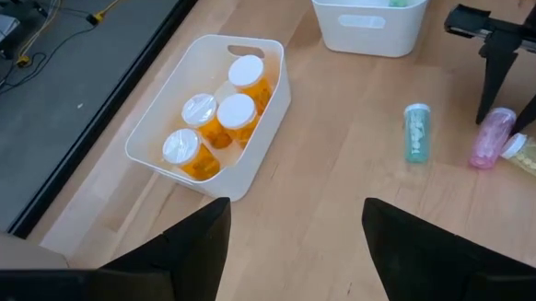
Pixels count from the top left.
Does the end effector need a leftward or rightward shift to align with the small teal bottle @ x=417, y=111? Hmm, right.
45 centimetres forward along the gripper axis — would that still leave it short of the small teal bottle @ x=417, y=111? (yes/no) No.
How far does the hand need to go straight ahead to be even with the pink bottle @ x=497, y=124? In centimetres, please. Around 20.4 centimetres forward.
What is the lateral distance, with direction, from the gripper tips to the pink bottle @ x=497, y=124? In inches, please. For the pink bottle @ x=497, y=124: 8.9 inches right.
